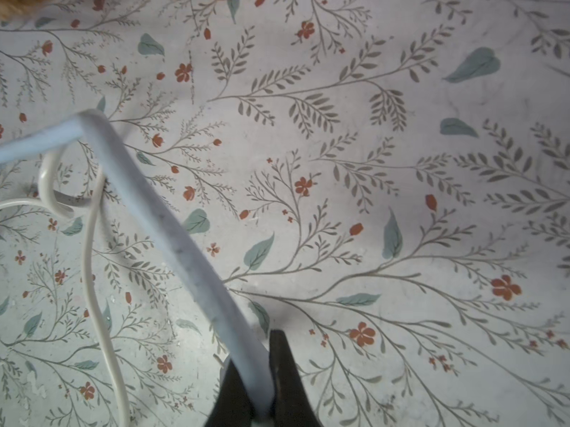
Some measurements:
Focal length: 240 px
depth check: point (451, 351) vs point (159, 110), which is farther
A. point (159, 110)
B. point (451, 351)
A

Depth to point (338, 365), please.
A. 4.0 inches
B. 7.1 inches
B

What's the 3D distance point (146, 342) to point (159, 110)?
A. 7.7 inches
B. 11.1 inches
A

Taking 4 inches as the threshold, is point (146, 342) beyond it from the camera?
A. Yes
B. No
A

Would you say point (540, 15) lies more than 3 inches from where the camera is?
A. No
B. Yes
B

What depth does the camera see point (538, 167) at?
A. 10.0 inches
B. 4.2 inches
C. 6.5 inches
D. 2.7 inches
C

how far point (338, 365) from point (357, 165)
A. 5.4 inches
B. 2.7 inches
A

